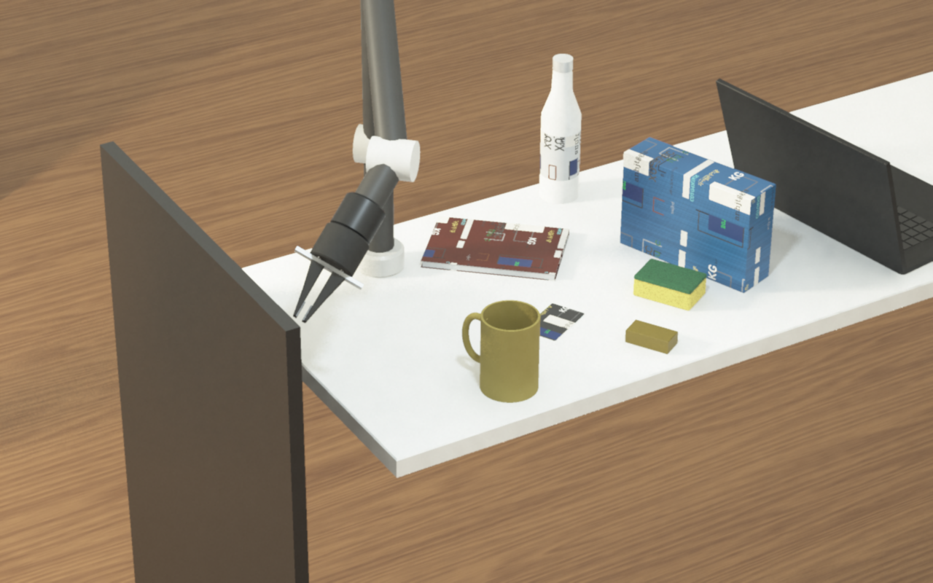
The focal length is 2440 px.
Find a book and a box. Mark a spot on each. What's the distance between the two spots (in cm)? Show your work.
Book: pixel (496, 248), depth ≈ 357.9 cm
Box: pixel (651, 337), depth ≈ 335.5 cm
Gap across the image ≈ 24.6 cm
Depth gap = 357.9 - 335.5 = 22.4 cm
Total distance = √(gap across the image² + depth gap²) = √(24.6² + 22.4²) = 33.3 cm
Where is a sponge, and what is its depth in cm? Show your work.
Location: (669, 284)
Edge pixels: (635, 274), (704, 294)
Size in the image = √((704 - 635)² + (294 - 274)²) = 72 px
True size ≈ 10.1 cm
Distance = focal length · true size / size in the image = 2440 · 10.1 / 72 = 342.3 cm
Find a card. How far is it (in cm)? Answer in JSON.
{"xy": [557, 321], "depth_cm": 342.7}
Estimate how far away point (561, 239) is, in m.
3.602
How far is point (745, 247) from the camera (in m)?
3.458
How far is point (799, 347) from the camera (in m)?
4.567
